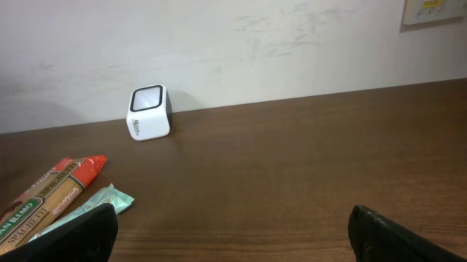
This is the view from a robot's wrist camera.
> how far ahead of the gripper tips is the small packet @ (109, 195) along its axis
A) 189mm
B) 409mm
A
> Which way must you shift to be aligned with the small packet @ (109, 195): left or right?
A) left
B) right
A
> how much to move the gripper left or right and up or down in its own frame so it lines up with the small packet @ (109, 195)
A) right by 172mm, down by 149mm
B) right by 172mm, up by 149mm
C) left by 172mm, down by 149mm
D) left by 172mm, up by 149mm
C
